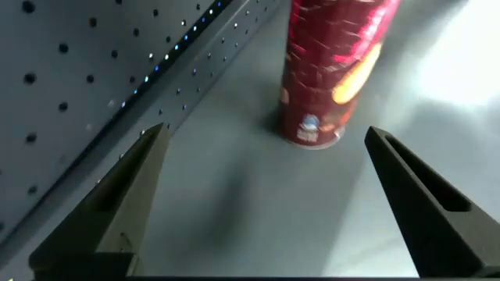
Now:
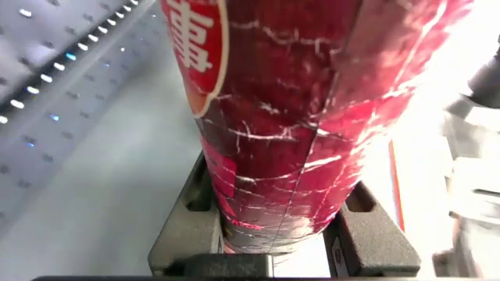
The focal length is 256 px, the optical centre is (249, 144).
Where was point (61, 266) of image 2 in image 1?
[242, 133]
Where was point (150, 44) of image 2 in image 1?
out of view
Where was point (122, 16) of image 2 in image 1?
out of view
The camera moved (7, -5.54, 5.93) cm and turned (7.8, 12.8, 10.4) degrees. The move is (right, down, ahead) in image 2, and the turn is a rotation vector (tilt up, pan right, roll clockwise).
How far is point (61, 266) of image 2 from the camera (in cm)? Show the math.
Match in image 1: (242, 133)
Lens distortion: small
Corrected for the turn = (242, 133) rotated by (-7.8, -12.8, -10.4) degrees = (185, 175)
Disparity in x = 185 - 61 = 124 px
Pixels from centre = 185 - 249 = -64 px
Depth = (focal length * move right - pixels from centre * move ahead) / disparity = (256 * 7 - (-64) * 5.93) / 124 = (1792 - (-379.52)) / 124 = 2171.52 / 124 = 17.5 cm
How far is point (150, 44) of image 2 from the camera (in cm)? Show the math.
Match in image 1: out of view, so can't triangulate
Depth by eye ≈ 27.3 cm
